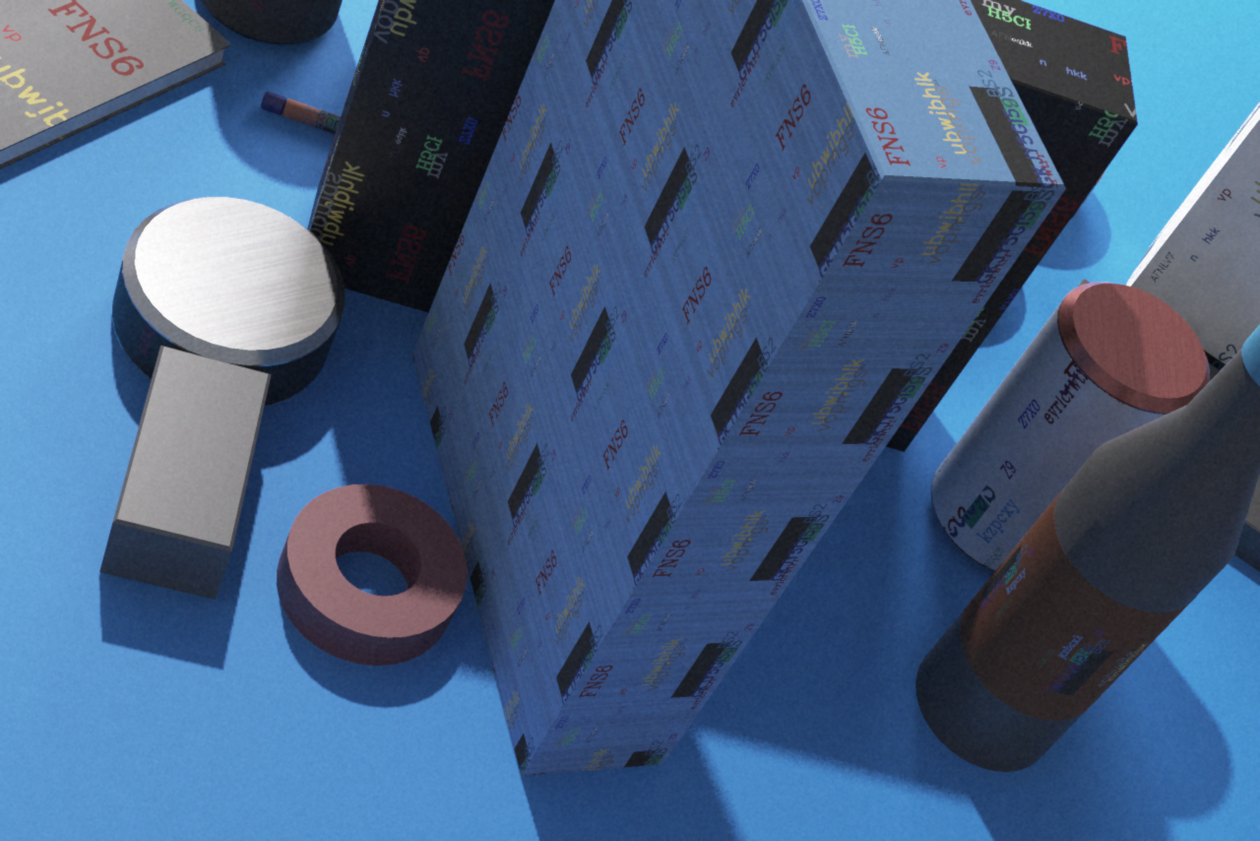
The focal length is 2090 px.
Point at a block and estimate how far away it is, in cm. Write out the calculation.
Position in the image: (187, 474)
Edges: (159, 585), (218, 360)
Size in pixels = sqrt((218 - 159)^2 + (585 - 360)^2) = 233 px
Physical size: about 8.7 cm
Depth = focal length * physical size / size in pixels = 2090 * 8.7 / 233 = 78.0 cm
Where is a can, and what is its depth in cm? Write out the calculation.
Position in the image: (1064, 412)
Edges: (935, 514), (1172, 310)
Size in pixels = sqrt((1172 - 935)^2 + (514 - 310)^2) = 313 px
Physical size: about 13.1 cm
Depth = focal length * physical size / size in pixels = 2090 * 13.1 / 313 = 87.5 cm
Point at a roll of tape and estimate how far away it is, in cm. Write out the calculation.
Position in the image: (357, 612)
Edges: (289, 534), (451, 615)
Size in pixels = sqrt((451 - 289)^2 + (615 - 534)^2) = 181 px
Physical size: about 6.5 cm
Depth = focal length * physical size / size in pixels = 2090 * 6.5 / 181 = 75.1 cm
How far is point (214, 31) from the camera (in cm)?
90.5
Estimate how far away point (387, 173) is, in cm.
80.4
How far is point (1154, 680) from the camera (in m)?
0.871
